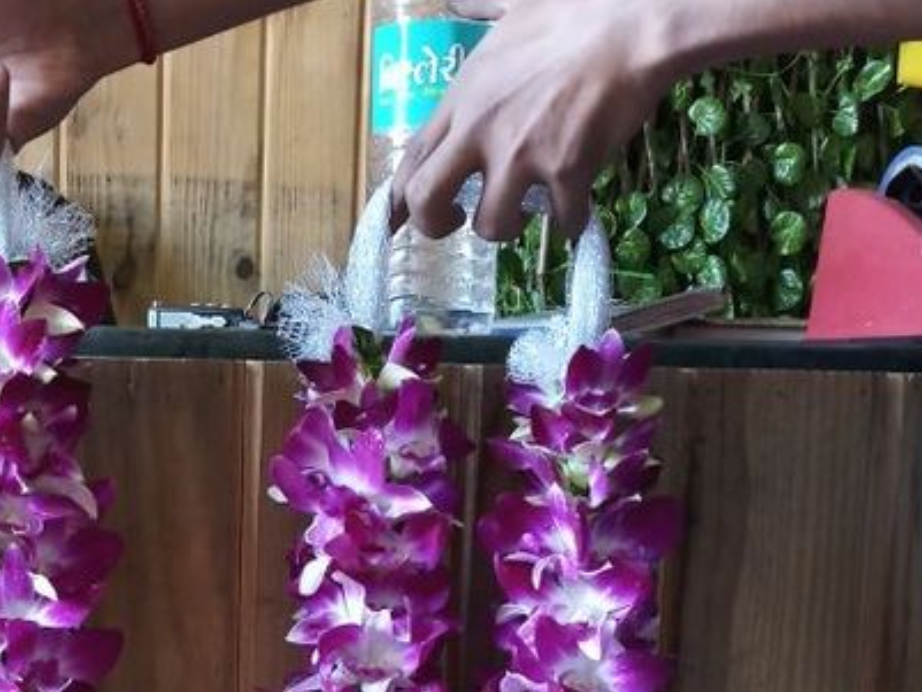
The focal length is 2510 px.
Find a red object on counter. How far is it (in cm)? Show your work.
Pixel: (872, 272)
Edge pixels: (851, 189), (888, 336)
Size in the image = sqrt((888 - 851)^2 + (336 - 189)^2) = 152 px
Real size ≈ 10.7 cm
Depth = focal length * real size / size in the image = 2510 * 10.7 / 152 = 176.7 cm
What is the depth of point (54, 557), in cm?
143.9
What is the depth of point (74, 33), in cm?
146.9
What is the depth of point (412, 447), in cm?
146.3
